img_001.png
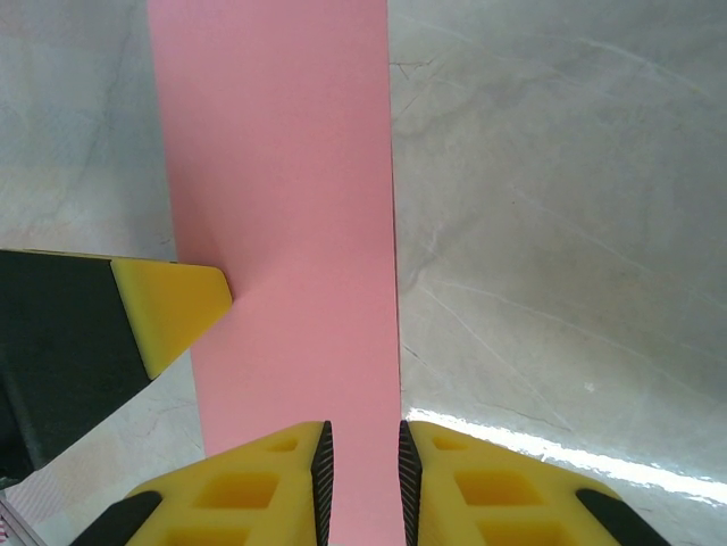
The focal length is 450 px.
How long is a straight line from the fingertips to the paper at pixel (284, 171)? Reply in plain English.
Right now, the paper at pixel (284, 171) is 97 mm from the gripper tips.
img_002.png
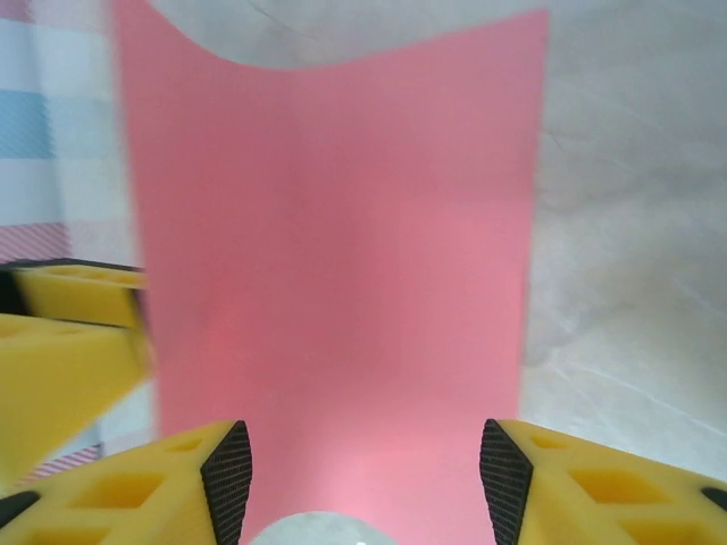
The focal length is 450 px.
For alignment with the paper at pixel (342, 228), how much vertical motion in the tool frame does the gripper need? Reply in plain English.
The up/down offset of the paper at pixel (342, 228) from the tool axis, in the tool frame, is 11 mm up.
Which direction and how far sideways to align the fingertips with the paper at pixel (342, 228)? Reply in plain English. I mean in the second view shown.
The arm's lateral step to align the jaws with the paper at pixel (342, 228) is 8 mm left.
